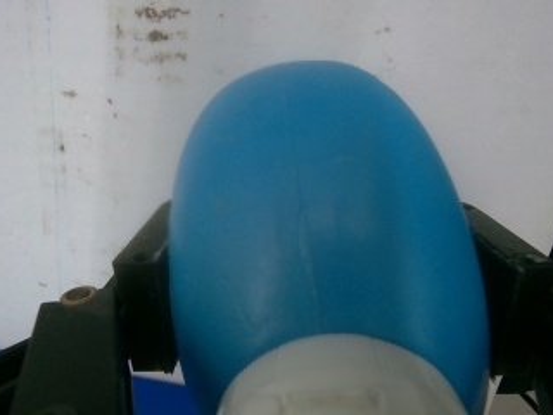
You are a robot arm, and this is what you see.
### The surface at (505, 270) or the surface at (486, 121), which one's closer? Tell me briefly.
Closer: the surface at (505, 270)

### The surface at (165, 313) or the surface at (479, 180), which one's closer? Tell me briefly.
Closer: the surface at (165, 313)

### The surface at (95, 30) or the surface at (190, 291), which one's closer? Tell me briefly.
Closer: the surface at (190, 291)

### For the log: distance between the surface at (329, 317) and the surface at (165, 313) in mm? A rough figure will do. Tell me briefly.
They're about 35 mm apart.

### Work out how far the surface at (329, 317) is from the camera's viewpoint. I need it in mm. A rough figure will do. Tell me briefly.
I'd estimate 63 mm.

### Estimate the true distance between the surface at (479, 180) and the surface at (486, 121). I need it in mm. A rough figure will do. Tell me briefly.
That's roughly 32 mm.

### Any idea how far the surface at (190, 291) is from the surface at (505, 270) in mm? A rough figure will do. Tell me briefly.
They're about 63 mm apart.

